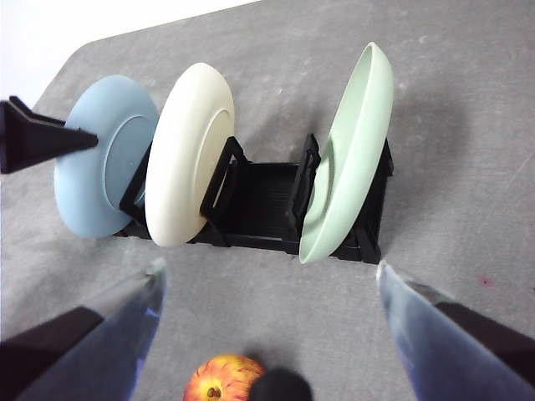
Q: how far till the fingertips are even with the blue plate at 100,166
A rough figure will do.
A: Around 11 inches
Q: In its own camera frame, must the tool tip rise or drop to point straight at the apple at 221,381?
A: Down
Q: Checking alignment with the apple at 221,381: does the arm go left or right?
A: Left
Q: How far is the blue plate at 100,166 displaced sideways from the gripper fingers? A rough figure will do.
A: Left by 7 inches
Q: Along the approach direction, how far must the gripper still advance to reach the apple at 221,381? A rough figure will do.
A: Around 5 inches
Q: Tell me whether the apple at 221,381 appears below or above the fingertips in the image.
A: Below
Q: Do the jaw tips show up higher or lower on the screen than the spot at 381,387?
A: Higher
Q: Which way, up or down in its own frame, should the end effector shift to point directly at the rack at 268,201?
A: Down
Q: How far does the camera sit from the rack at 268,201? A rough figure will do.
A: Around 18 inches
